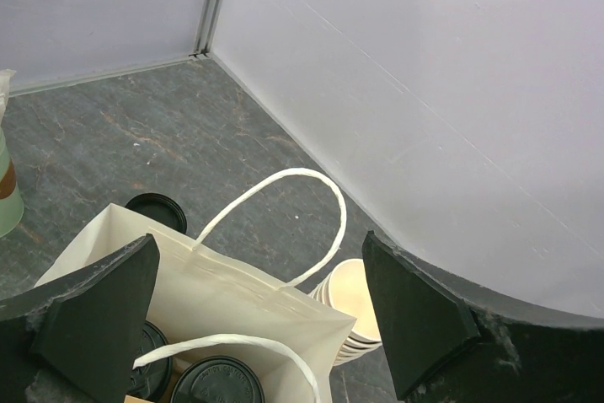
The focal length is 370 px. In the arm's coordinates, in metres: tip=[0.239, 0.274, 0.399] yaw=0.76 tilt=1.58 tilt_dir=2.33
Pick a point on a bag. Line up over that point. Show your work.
Bag: at (216, 297)
Where the gripper would land: (172, 386)
Offset right in the picture ≈ 0.018 m
Offset up in the picture ≈ 0.057 m
Picture right, in the arm's axes = (cos(yaw), sin(yaw)) = (cos(0.76), sin(0.76)) = (0.725, 0.689)
Picture up, in the arm's axes = (-sin(yaw), cos(yaw)) = (-0.689, 0.725)
Move = offset right × picture right + offset up × picture up = 0.018 × (0.725, 0.689) + 0.057 × (-0.689, 0.725) = (-0.026, 0.054) m
New position = tip + move = (0.239, 0.274) + (-0.026, 0.054) = (0.213, 0.328) m
Length of the move = √((-0.026)² + 0.054²) = 0.060 m
Lined up already (within 0.02 m)? 0.060 ≥ 0.02, so no
